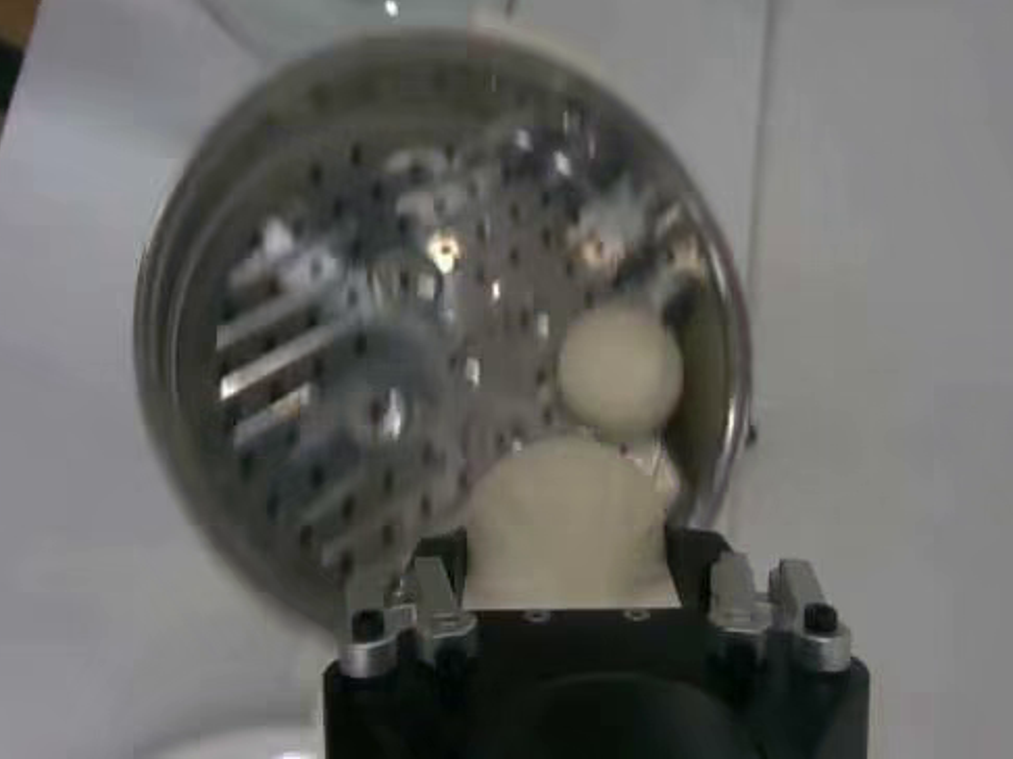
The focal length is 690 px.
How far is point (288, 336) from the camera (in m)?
0.352
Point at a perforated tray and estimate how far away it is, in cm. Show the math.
Position in the image: (367, 365)
Opposite edges: (141, 390), (716, 225)
Size in the image = sqrt((716 - 141)^2 + (390 - 225)^2) = 598 px
Physical size: about 29.7 cm
Distance = focal length * physical size / size in the image = 690 * 29.7 / 598 = 34.3 cm
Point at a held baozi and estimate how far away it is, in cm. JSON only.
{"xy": [570, 524], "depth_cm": 22.9}
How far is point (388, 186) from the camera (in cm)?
38.1
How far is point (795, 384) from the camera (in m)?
0.653
